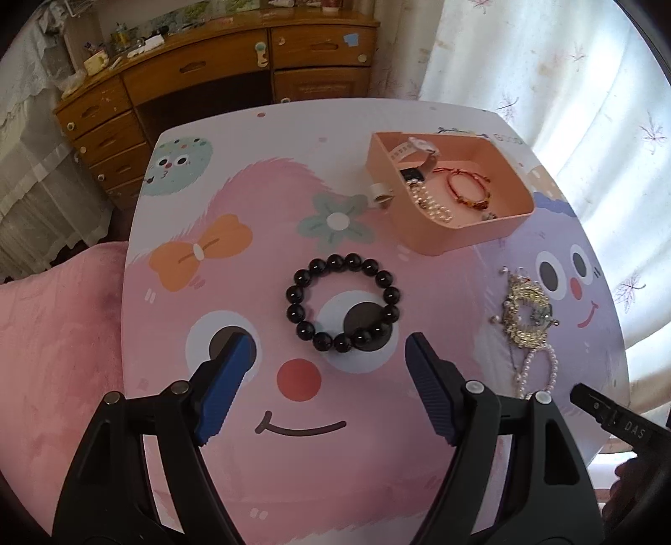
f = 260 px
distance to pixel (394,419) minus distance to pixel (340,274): -53 millimetres
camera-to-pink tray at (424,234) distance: 216 millimetres
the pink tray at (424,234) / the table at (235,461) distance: 252 millimetres
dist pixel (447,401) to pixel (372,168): 255 millimetres
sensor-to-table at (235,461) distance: 151 millimetres
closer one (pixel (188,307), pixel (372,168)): Pixel (188,307)
